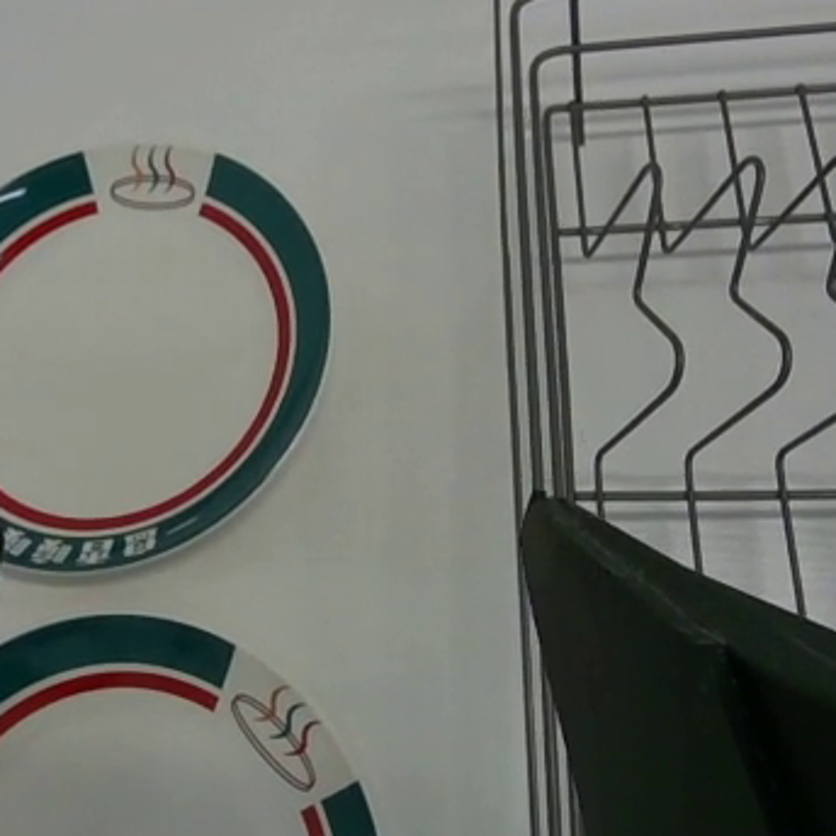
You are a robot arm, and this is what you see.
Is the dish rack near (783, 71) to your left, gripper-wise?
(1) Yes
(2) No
(2)

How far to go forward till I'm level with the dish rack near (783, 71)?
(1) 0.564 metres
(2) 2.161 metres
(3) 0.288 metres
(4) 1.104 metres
(3)

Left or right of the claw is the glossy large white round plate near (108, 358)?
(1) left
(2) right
(1)

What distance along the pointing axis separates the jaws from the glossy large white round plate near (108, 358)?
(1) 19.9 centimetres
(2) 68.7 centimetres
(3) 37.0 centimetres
(1)

